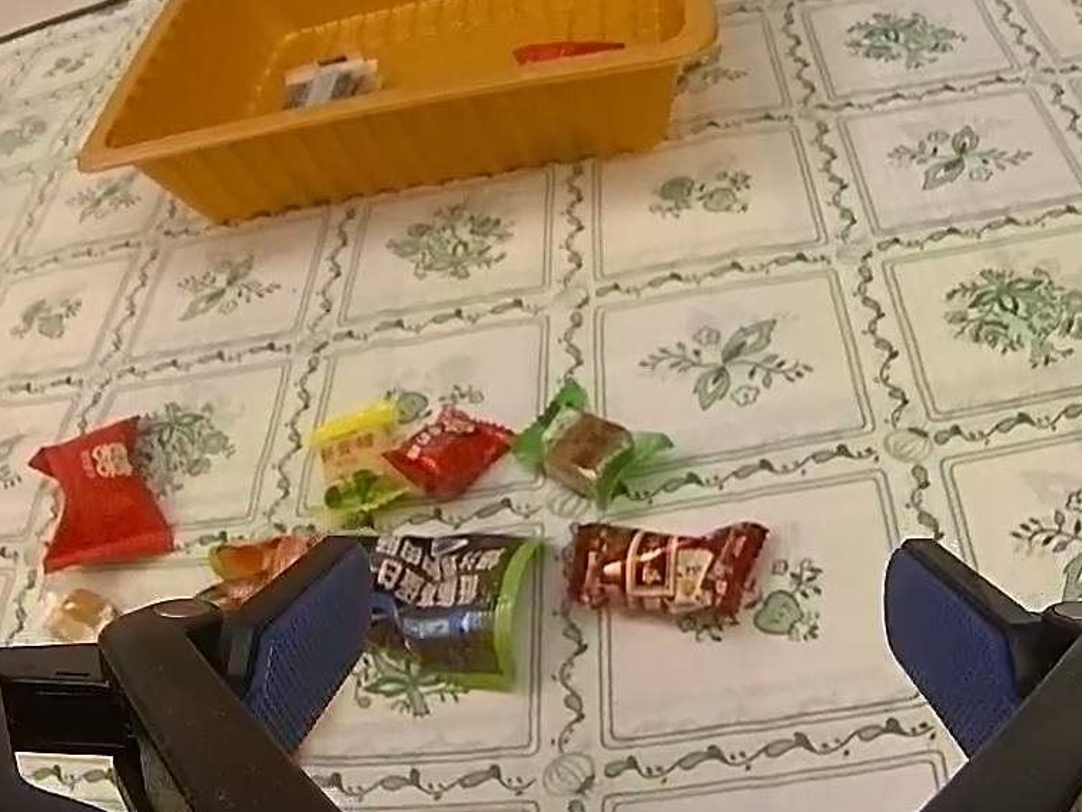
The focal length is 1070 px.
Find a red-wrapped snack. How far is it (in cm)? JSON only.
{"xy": [619, 566], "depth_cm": 27.4}
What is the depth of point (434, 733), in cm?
26.5
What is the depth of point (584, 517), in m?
0.306
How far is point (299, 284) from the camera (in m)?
0.412
